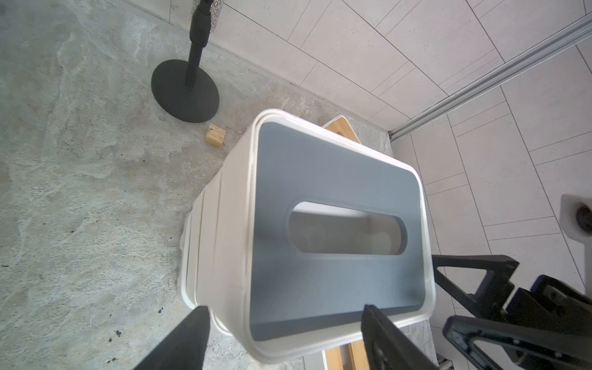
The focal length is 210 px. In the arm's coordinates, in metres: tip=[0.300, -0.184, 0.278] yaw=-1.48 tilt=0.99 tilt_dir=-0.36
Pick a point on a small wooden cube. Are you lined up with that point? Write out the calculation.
Small wooden cube: pixel (215, 136)
Where the gripper would land, going straight down: (273, 308)
Error right in the picture ≈ 0.004 m
Error up in the picture ≈ 0.242 m
Picture right, in the arm's axes = (cos(yaw), sin(yaw)) = (cos(-1.48), sin(-1.48)) = (0.091, -0.996)
Picture up, in the arm's axes = (-sin(yaw), cos(yaw)) = (0.996, 0.091)
Move = error right * picture right + error up * picture up = 0.004 * (0.091, -0.996) + 0.242 * (0.996, 0.091) = (0.241, 0.018) m
New position = tip + move = (0.300, -0.184) + (0.241, 0.018) = (0.541, -0.166) m
Length of the move = sqrt(0.241^2 + 0.018^2) = 0.242 m
Lined up (within 0.02 m)? 0.242 >= 0.02, so no
